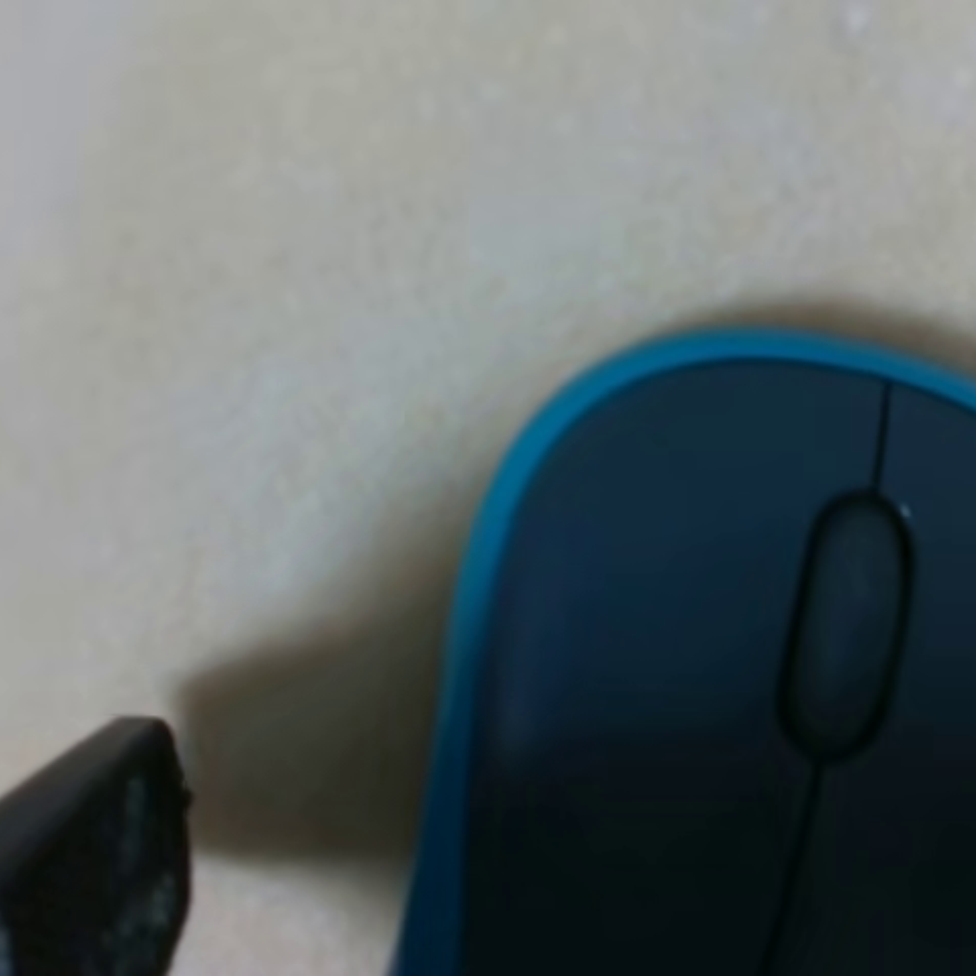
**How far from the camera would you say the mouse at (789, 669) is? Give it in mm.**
96 mm

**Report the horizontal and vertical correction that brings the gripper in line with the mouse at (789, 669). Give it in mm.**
10 mm right / 25 mm up

